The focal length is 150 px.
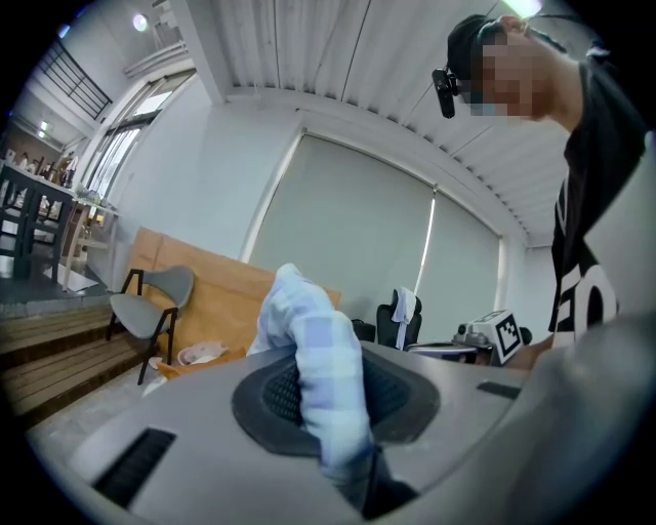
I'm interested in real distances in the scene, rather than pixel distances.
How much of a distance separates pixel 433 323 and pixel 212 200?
261.4 centimetres

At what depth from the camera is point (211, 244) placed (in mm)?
1063

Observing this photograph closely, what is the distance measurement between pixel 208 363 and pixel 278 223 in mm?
1177

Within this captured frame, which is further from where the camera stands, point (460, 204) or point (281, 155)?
point (460, 204)

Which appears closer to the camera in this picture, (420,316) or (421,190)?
(420,316)

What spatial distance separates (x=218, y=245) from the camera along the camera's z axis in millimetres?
1074

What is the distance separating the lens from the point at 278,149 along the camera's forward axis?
3.939 ft

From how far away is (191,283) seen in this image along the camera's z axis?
91.9 cm

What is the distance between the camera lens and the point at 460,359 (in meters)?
0.158

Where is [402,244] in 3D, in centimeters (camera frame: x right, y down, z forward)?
(76.9, -19.8, 155.8)

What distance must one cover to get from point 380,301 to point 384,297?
0.198 feet

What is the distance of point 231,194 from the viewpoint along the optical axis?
111.3cm

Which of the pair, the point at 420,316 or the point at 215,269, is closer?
the point at 215,269

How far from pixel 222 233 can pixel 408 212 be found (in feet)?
6.046

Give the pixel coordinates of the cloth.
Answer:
(310, 349)

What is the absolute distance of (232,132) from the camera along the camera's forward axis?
113.2 cm

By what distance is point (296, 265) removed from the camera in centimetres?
135.3

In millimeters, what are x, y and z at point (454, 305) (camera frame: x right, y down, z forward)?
(1607, 545, 1648)
